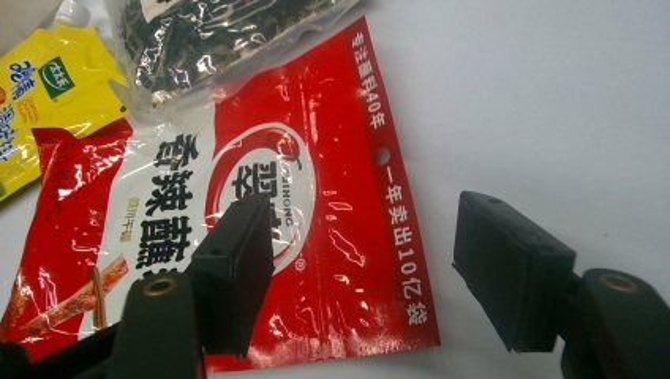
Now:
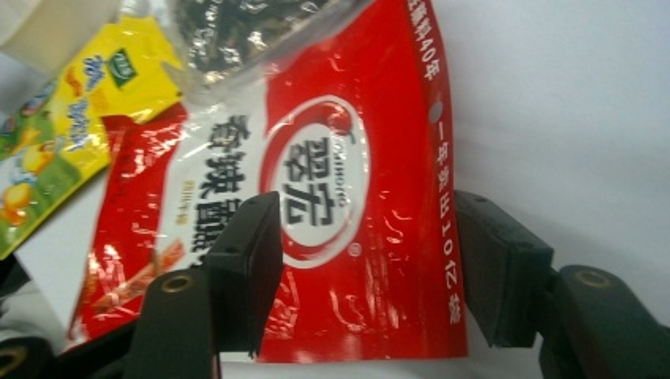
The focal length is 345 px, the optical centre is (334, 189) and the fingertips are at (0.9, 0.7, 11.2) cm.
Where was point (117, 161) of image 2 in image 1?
[52, 176]
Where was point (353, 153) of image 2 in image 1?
[299, 178]
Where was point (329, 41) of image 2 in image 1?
[276, 72]
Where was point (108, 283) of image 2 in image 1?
[39, 304]
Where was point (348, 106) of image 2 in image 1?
[294, 134]
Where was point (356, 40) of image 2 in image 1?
[301, 73]
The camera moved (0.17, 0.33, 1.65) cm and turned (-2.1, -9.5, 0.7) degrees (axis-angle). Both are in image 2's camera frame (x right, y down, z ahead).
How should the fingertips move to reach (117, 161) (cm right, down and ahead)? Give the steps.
In image 1: (52, 176)
Lens distortion: small
With the camera's turn undone = (52, 176) rotated by (2.1, 9.5, -0.7) degrees = (136, 168)
Disparity in x = 136 - 117 = 19 px
Pixels from centre = 136 - 334 = -198 px
Depth = (focal length · move right - pixels from centre · move ahead) / disparity = (345 · 0.17 - (-198) · 1.65) / 19 = (58.65 - (-326.7)) / 19 = 385.35 / 19 = 20.3 cm
Right of the camera = (x - centre x) · depth / focal length = (117 - 334) · 20.3 / 345 = -12.8 cm
Down from the camera = (y - centre y) · depth / focal length = (161 - 189) · 20.3 / 345 = -1.6 cm
Offset = (right, down, depth) - fingertips = (-12.8, -1.6, 20.3) - (0.9, 0.7, 11.2) = (-13.7, -2.3, 9.1) cm
Would closing now pinch that exact spot? no
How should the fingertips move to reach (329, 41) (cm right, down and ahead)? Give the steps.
In image 1: (276, 72)
Lens distortion: small
With the camera's turn undone = (276, 72) rotated by (2.1, 9.5, -0.7) degrees = (332, 60)
Disparity in y = 60 - 41 = 19 px
Pixels from centre = 60 - 189 = -129 px
Depth = (focal length · move down - pixels from centre · move ahead) / disparity = (345 · 0.33 - (-129) · 1.65) / 19 = (113.85 - (-212.85)) / 19 = 326.7 / 19 = 17.2 cm
Right of the camera = (x - centre x) · depth / focal length = (329 - 334) · 17.2 / 345 = -0.2 cm
Down from the camera = (y - centre y) · depth / focal length = (41 - 189) · 17.2 / 345 = -7.4 cm
Offset = (right, down, depth) - fingertips = (-0.2, -7.4, 17.2) - (0.9, 0.7, 11.2) = (-1.1, -8.1, 6.0) cm
Would closing now pinch that exact spot? no
